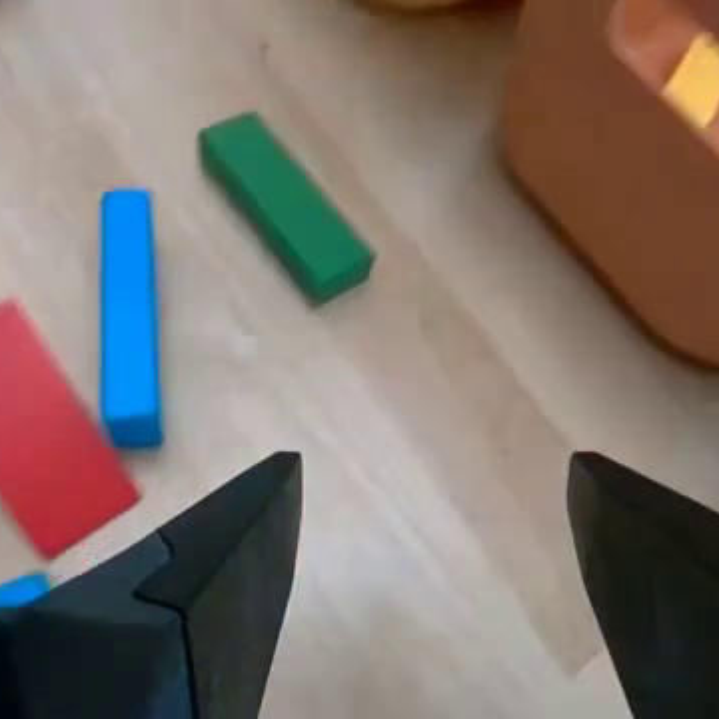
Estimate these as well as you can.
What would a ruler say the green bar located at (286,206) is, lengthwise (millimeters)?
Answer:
approximately 76 mm
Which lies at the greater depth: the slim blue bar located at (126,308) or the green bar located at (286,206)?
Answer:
the green bar
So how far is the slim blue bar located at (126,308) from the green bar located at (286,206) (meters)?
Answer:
approximately 0.066 m
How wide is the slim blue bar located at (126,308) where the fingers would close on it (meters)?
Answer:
approximately 0.015 m
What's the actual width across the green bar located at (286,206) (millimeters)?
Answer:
approximately 26 mm
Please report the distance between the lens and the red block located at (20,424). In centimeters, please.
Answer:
approximately 16.8 cm
